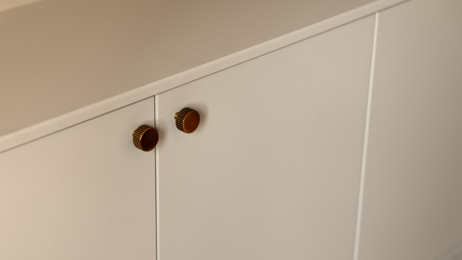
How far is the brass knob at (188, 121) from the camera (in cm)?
130.8
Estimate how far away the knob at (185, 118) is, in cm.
130.8
